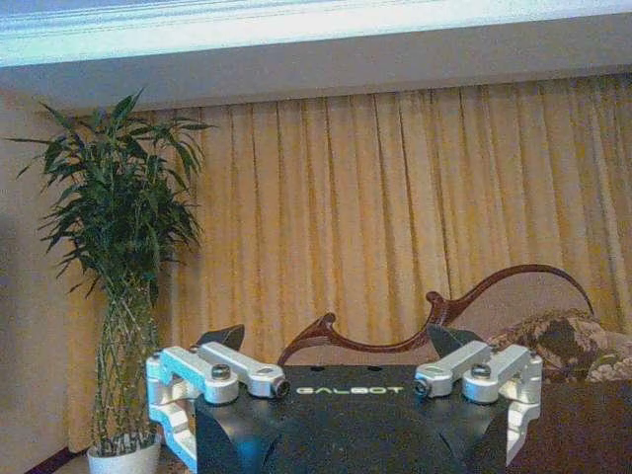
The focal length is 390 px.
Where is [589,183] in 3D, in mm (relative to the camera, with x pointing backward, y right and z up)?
(-2614, 1839, 400)

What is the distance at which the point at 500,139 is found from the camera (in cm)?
266.8

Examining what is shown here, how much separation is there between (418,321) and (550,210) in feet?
3.831

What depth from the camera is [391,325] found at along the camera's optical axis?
8.371 ft

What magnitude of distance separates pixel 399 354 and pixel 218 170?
5.577 ft

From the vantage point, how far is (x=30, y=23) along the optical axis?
6.484ft

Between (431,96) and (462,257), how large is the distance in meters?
1.147

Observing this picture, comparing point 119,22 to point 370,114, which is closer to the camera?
point 119,22

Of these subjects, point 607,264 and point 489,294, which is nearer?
point 489,294

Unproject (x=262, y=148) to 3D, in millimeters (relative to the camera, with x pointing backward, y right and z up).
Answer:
(-2708, -386, 652)

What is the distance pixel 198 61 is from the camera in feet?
6.811

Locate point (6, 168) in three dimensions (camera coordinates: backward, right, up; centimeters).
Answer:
(-223.5, -180.4, 42.8)

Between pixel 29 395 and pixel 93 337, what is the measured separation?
17.85 inches

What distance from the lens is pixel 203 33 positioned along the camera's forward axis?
1.952 meters

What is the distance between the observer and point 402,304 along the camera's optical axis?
252.8cm

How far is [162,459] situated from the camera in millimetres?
2412

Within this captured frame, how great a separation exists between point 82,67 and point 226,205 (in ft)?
3.659

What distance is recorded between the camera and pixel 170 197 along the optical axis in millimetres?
2057

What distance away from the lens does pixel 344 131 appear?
2.691 m

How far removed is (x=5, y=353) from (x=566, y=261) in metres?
3.450

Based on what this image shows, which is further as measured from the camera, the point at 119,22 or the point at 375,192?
the point at 375,192
